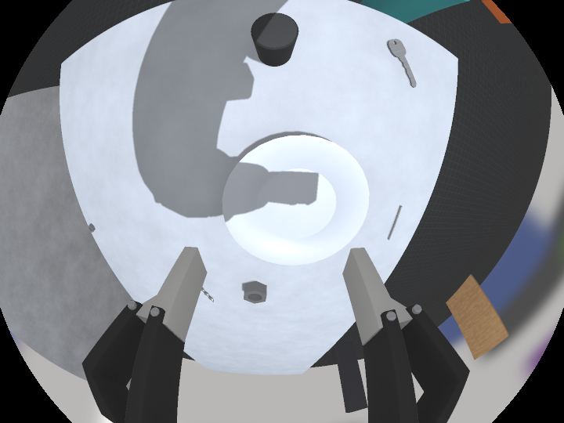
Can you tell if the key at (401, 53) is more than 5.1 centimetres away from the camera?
Yes.

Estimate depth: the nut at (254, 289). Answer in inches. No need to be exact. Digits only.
9

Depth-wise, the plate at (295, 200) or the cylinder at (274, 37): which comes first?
cylinder

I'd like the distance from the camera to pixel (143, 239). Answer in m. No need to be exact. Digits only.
0.21

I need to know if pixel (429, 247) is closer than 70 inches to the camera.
Yes.

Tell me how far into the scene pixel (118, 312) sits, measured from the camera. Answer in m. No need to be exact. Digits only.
0.37

